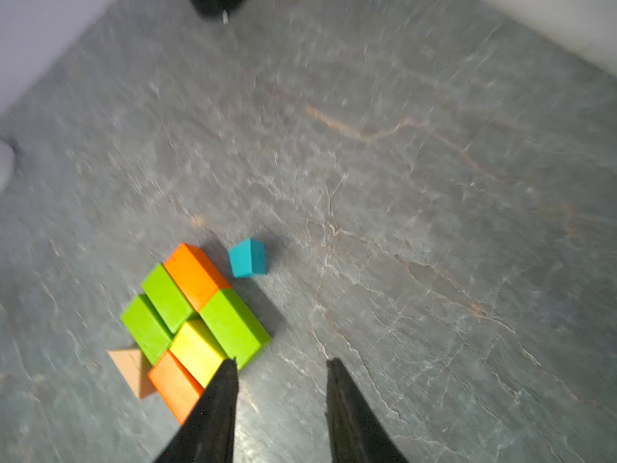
I'd like to know the width of the tan triangle at pixel [130, 370]. Answer: 28 millimetres.
Can the hand, opened 60 millimetres, get around the teal triangle at pixel [246, 257]? Yes or no? Answer: Yes.
